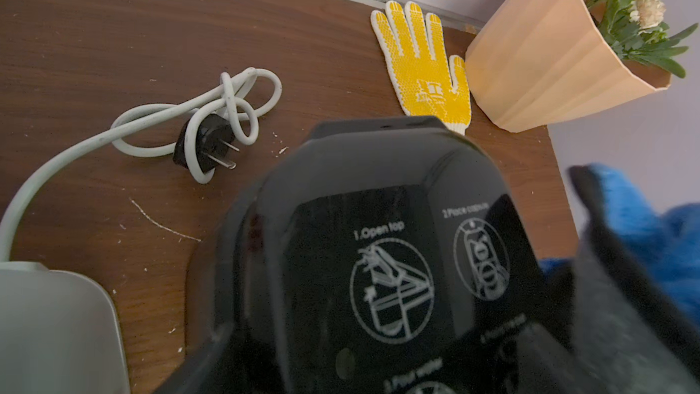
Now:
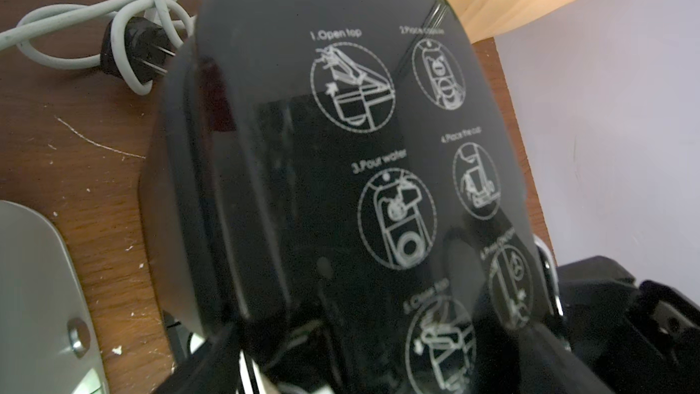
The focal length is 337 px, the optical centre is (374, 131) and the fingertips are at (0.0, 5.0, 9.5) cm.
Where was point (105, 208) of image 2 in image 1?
[157, 288]
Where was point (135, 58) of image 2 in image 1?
[203, 153]
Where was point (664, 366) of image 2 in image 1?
out of view
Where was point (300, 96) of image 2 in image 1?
[338, 307]
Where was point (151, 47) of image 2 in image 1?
[218, 141]
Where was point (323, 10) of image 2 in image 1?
[367, 205]
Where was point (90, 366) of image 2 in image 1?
out of view
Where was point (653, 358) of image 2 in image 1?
out of view
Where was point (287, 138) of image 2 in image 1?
[322, 354]
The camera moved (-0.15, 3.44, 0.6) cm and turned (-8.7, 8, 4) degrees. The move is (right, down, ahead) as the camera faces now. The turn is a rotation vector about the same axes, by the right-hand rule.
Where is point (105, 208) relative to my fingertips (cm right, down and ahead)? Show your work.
Match in image 1: (157, 288)
Lens distortion: small, but non-square pixels can throw off triangulation
Depth ≈ 23.3 cm
Right of the camera ≈ -18.7 cm
Down from the camera ≈ 4.9 cm
From the fingertips = (right, down, depth) - fingertips = (-18.7, 4.9, 23.3) - (0.0, 5.0, 9.5) = (-18.7, -0.1, 13.8) cm
Between the fingers? no
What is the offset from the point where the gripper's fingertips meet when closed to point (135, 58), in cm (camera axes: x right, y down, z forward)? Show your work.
Match in image 1: (203, 153)
Lens distortion: small, but non-square pixels can throw off triangulation
Depth ≈ 23.6 cm
Right of the camera ≈ -16.7 cm
Down from the camera ≈ -4.8 cm
From the fingertips = (right, down, depth) - fingertips = (-16.7, -4.8, 23.6) - (0.0, 5.0, 9.5) = (-16.7, -9.8, 14.1) cm
Between the fingers? no
